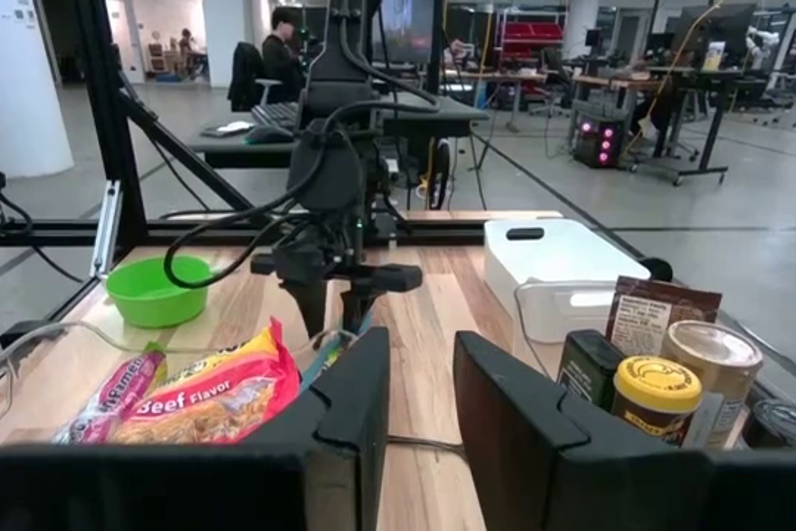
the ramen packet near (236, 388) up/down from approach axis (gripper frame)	Down by 4 inches
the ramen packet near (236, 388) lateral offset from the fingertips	Left by 4 inches
